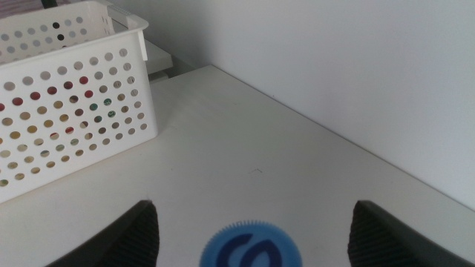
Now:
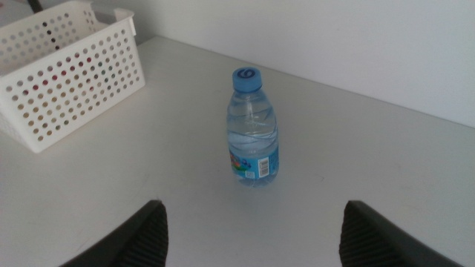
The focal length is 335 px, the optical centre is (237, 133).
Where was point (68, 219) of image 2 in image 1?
out of view
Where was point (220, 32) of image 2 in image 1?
[287, 75]
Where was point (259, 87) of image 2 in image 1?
out of view
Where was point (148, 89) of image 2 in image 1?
[161, 141]
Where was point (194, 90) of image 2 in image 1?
[224, 160]
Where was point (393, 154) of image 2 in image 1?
out of view
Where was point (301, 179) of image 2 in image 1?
out of view
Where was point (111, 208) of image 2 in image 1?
out of view
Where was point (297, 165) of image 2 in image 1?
out of view
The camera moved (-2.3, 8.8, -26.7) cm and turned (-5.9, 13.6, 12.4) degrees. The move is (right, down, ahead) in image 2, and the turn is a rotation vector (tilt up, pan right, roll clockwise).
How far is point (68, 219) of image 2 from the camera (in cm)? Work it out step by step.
In image 1: out of view, so can't triangulate
Depth by eye ≈ 44.4 cm
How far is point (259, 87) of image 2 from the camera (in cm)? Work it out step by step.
In image 1: out of view, so can't triangulate
Depth by eye ≈ 36.5 cm
